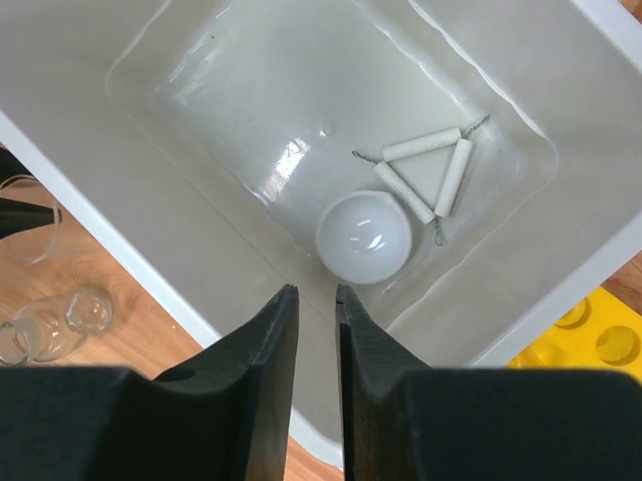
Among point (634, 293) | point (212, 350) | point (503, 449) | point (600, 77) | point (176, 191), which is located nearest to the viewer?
point (503, 449)

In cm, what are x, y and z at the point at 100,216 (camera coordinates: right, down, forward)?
(-9.6, -1.0, 19.0)

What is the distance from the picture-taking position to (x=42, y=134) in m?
0.201

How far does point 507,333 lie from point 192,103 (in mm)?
272

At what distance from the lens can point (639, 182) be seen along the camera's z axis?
0.174 metres

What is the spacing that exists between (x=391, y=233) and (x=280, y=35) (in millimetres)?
165

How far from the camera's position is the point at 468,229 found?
306mm

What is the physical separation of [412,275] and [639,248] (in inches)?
6.64

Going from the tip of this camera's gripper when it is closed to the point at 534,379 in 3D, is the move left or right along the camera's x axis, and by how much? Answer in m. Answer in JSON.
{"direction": "right", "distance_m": 0.018}

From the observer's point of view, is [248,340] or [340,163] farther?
[340,163]

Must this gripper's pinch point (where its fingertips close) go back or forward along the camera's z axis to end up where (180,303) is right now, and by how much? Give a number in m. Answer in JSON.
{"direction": "forward", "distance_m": 0.040}

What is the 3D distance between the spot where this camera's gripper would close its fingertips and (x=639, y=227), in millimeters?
127

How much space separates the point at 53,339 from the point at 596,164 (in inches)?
13.78

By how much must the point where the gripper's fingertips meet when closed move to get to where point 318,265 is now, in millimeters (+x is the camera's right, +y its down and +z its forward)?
(0, 0, 180)

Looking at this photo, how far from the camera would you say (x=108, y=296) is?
0.359m

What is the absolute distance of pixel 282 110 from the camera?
1.045 feet

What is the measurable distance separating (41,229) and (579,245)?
1.264 feet

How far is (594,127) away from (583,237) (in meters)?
0.071

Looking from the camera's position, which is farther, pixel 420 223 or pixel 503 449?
pixel 420 223

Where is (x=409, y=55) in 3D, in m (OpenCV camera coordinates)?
(0.063, -0.130, 0.300)

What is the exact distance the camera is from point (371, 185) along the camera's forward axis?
31.6cm

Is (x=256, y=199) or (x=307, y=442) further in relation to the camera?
(x=256, y=199)

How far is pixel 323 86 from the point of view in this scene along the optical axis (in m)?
0.311

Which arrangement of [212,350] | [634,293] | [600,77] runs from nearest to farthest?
[212,350] → [600,77] → [634,293]

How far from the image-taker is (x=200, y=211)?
10.61 inches

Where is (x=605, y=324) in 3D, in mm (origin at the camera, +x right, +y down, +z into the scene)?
(148, 44, 219)

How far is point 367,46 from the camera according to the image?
0.303 meters
